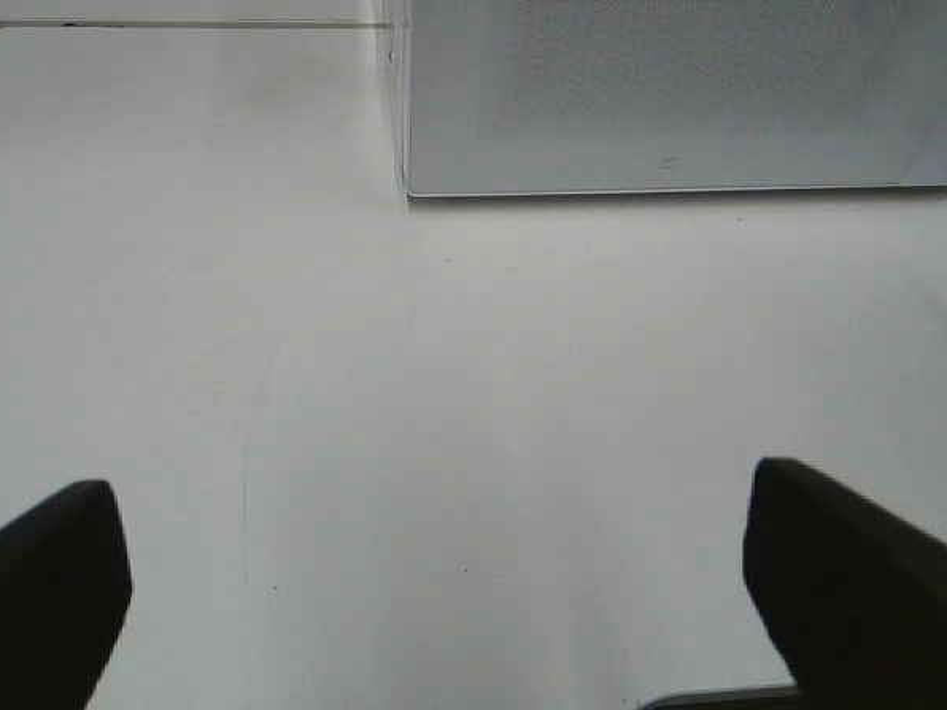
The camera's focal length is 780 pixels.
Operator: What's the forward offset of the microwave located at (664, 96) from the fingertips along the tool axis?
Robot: 41.5 centimetres
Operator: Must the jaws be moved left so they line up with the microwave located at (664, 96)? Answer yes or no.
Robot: no
